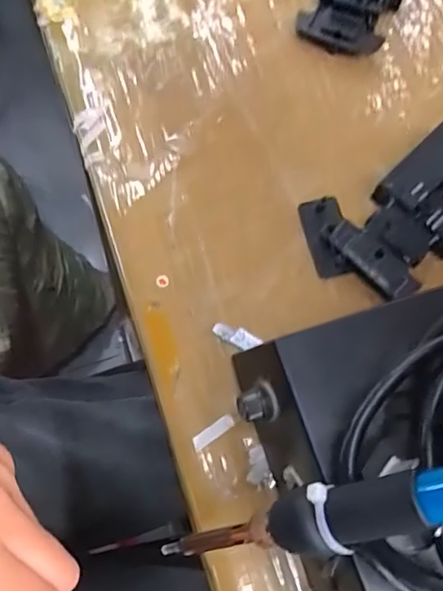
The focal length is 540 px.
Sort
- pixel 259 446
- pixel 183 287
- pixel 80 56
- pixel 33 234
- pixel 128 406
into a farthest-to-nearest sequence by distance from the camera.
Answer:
pixel 33 234 → pixel 128 406 → pixel 80 56 → pixel 183 287 → pixel 259 446

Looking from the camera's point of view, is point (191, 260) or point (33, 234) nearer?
point (191, 260)

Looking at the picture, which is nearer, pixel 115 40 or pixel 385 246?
pixel 385 246

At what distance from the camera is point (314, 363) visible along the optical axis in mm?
206

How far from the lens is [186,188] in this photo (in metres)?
0.285

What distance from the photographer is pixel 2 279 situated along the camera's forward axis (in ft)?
2.308

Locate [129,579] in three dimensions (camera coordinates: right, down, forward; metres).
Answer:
(-0.078, 0.242, 0.421)

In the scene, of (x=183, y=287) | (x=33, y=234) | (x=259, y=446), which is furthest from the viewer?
(x=33, y=234)

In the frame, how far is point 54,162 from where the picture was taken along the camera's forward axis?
3.862 feet

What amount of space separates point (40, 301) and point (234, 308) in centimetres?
66.8

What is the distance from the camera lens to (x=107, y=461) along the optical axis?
0.391m

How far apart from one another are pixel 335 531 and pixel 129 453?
25.7 cm

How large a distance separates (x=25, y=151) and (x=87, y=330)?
0.434 m

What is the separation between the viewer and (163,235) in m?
0.274

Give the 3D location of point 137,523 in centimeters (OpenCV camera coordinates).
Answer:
(-6.9, 18.7, 41.4)

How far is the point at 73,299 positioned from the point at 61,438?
0.597m

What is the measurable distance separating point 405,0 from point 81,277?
0.765m

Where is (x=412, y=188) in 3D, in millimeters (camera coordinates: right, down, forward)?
(89, -47, 278)

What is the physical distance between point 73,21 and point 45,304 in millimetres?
617

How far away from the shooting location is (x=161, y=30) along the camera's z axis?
1.053 feet

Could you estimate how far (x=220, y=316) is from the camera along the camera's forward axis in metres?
0.261

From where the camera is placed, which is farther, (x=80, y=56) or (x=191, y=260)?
(x=80, y=56)

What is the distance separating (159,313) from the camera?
0.850 feet
